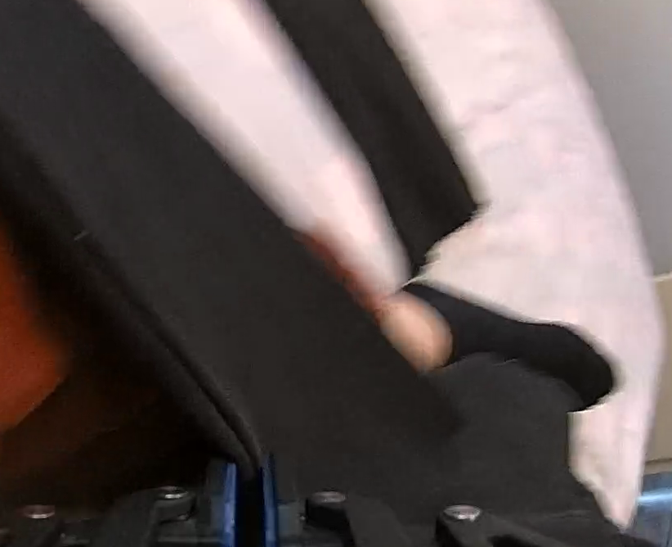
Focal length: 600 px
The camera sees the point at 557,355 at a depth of 488 mm.
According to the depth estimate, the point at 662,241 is 1946 mm from the camera.
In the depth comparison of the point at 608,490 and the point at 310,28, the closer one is the point at 310,28.
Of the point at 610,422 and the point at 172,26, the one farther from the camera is the point at 610,422.
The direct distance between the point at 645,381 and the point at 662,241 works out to 1067 mm.
